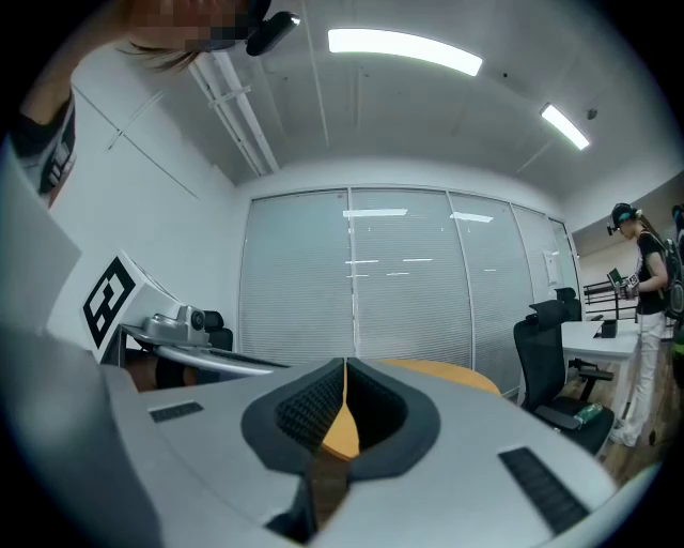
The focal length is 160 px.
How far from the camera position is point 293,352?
1.275 metres

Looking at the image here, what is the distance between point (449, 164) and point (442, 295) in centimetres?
167.6

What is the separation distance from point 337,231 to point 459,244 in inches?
47.89

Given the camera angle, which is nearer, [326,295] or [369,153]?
[326,295]

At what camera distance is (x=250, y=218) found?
4.960 feet

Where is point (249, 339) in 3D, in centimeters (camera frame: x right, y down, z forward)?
(-86.5, 58.2, 129.7)

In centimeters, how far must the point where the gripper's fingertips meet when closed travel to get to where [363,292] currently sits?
126.3

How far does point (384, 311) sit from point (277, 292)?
3.102 ft

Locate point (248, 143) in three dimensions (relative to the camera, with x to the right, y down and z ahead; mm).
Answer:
(-955, -1319, 1202)

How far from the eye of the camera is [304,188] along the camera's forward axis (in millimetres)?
1524

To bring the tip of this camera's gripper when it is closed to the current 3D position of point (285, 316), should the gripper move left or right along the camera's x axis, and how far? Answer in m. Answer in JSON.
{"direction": "left", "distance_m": 0.498}

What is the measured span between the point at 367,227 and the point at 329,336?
102.8cm

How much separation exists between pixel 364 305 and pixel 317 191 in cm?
122.4

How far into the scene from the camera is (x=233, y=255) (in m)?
1.427

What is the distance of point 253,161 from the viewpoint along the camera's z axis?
1414mm

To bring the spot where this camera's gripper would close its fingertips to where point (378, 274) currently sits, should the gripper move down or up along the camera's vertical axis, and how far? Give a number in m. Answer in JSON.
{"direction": "up", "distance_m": 0.066}

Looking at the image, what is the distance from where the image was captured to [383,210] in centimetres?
148.7

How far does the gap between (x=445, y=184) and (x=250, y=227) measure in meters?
2.185

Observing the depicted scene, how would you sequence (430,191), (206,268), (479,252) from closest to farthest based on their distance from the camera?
(206,268), (479,252), (430,191)

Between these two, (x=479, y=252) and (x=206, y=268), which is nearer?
(x=206, y=268)

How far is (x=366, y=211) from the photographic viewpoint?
1.489 m

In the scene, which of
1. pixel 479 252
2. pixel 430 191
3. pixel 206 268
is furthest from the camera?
pixel 430 191

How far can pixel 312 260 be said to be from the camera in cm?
141.5

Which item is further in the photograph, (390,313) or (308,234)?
(308,234)

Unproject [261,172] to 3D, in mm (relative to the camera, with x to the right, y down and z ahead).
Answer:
(-975, -1215, 1587)

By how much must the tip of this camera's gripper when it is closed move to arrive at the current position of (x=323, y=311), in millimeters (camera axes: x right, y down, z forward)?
(-169, 250, 1227)

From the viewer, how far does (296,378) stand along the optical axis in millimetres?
72
